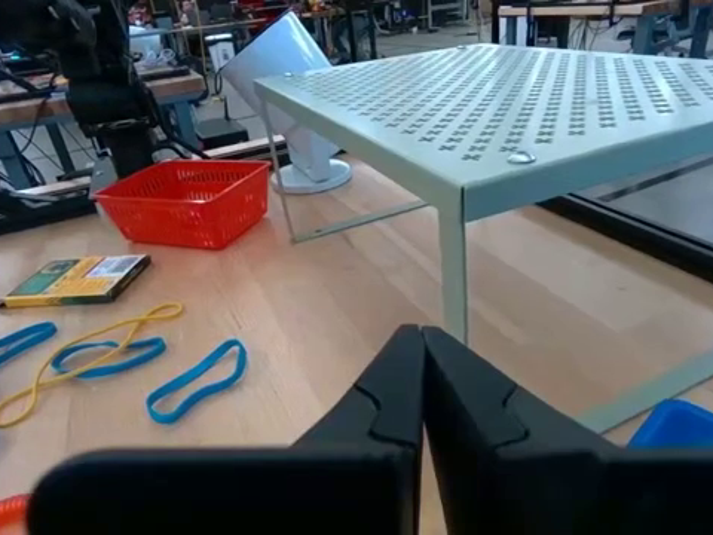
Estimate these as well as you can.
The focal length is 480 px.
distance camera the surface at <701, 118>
7.4 inches
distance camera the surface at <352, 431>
2.4 inches
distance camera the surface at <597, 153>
6.7 inches
